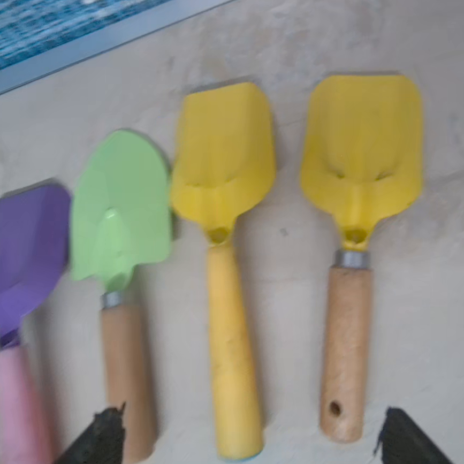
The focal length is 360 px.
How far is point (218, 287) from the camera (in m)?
0.19
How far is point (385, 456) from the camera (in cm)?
9.5
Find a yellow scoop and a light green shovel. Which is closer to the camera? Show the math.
Yellow scoop: at (225, 168), depth: about 20.3 cm
Light green shovel: at (121, 197), depth: about 23.0 cm
Compare the depths: 20.3 < 23.0
Closer: yellow scoop
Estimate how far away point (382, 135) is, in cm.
19.5
